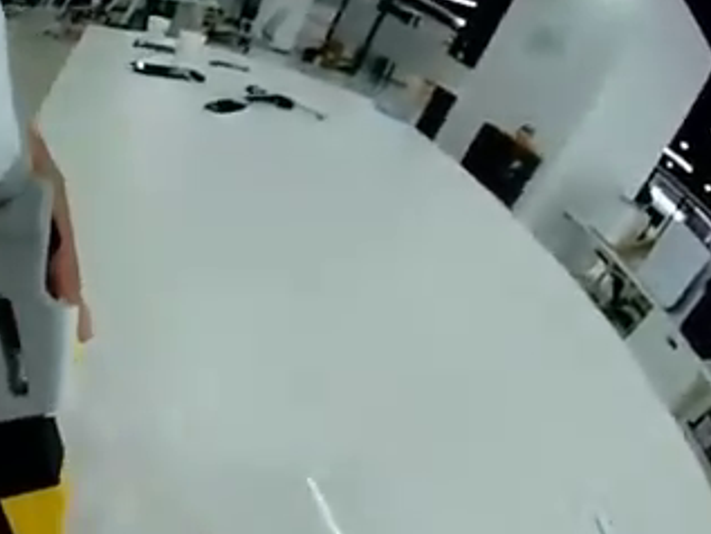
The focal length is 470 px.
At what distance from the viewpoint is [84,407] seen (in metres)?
0.241

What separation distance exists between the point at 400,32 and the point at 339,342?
6293mm

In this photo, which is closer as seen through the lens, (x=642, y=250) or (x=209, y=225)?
(x=209, y=225)

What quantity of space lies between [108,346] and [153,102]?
0.593 meters

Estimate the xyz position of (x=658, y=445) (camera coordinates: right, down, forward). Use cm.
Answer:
(57.4, 27.5, 69.7)

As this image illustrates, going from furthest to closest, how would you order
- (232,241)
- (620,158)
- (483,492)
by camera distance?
(620,158)
(232,241)
(483,492)

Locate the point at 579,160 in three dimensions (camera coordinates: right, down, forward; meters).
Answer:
(1.296, -0.661, 2.474)

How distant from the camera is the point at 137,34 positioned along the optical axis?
125.6cm

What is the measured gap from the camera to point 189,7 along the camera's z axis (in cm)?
393.5

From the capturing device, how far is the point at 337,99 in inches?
58.52

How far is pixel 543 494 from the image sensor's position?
40.5 cm

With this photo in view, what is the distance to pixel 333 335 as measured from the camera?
42.9cm

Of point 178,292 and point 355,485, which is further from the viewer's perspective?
point 178,292

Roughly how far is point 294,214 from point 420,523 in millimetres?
405

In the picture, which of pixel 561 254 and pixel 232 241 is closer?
pixel 232 241

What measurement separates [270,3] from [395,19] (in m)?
1.589

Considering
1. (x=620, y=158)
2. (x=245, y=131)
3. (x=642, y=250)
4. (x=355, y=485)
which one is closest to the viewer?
(x=355, y=485)

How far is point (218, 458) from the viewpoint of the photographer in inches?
10.39

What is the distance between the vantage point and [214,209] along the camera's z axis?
50.9 centimetres

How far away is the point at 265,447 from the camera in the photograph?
28.9 centimetres

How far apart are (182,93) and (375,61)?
5.710 meters

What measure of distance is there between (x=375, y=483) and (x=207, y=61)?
4.017 feet

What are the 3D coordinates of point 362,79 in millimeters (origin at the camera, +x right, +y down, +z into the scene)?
(186, -2498, 5972)
